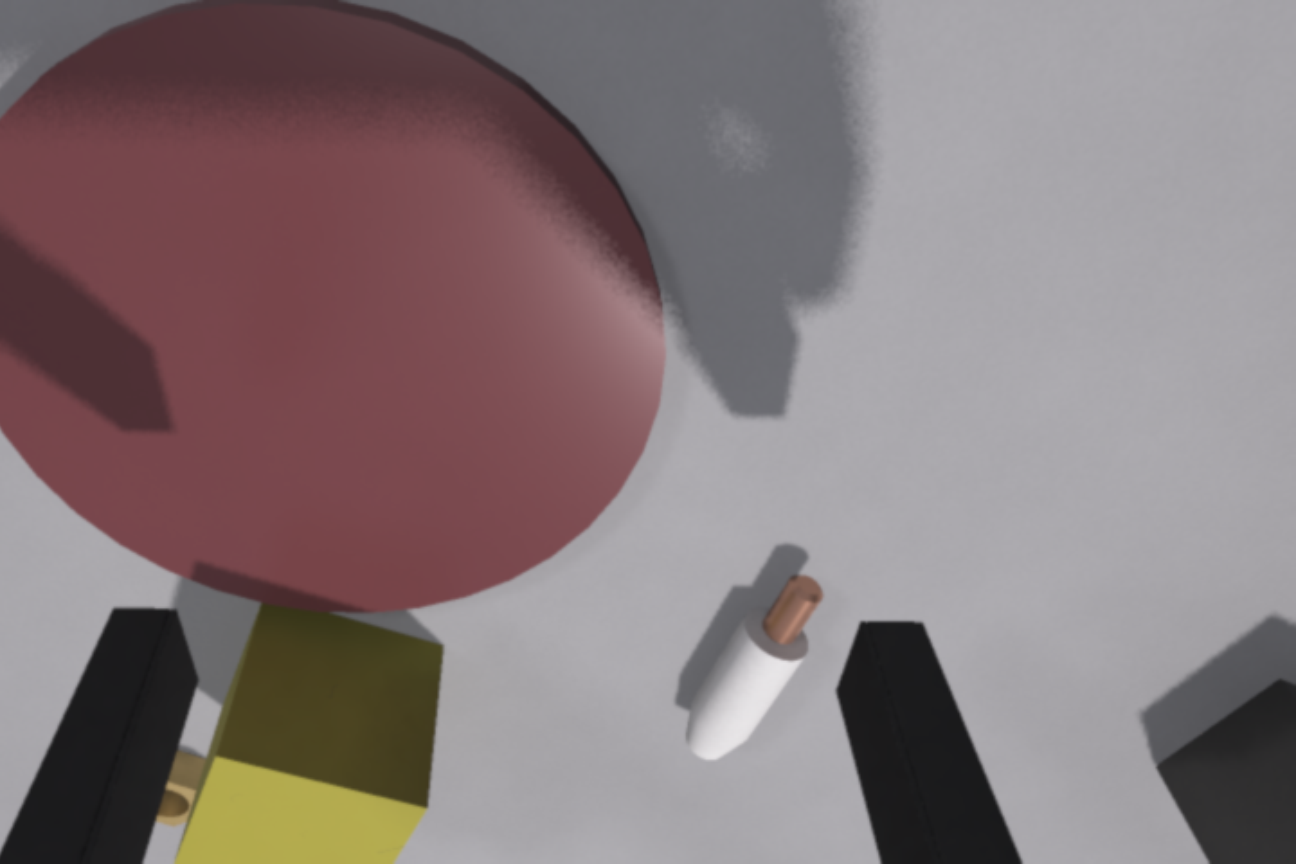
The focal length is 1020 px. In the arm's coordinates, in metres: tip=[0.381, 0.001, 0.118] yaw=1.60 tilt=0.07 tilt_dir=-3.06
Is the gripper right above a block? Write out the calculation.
Block: at (317, 746)
Spot straight below the gripper: (522, 478)
Offset right in the image: about -0.028 m
Offset up in the image: about -0.033 m
Image right, in the arm's axes = (cos(yaw), sin(yaw)) = (cos(1.60), sin(1.60)) = (-0.029, 1.000)
Image up, in the arm's axes = (-sin(yaw), cos(yaw)) = (-1.000, -0.029)
Move = offset right * image right + offset up * image up = -0.028 * (-0.029, 1.000) + (-0.033) * (-1.000, -0.029) = (0.034, -0.027) m
Target = tip + move = (0.381, 0.001) + (0.034, -0.027) = (0.415, -0.026) m
Distance to move = sqrt(0.034^2 + (-0.027)^2) = 0.043 m
Lined up (within 0.02 m)? 0.043 >= 0.02, so no
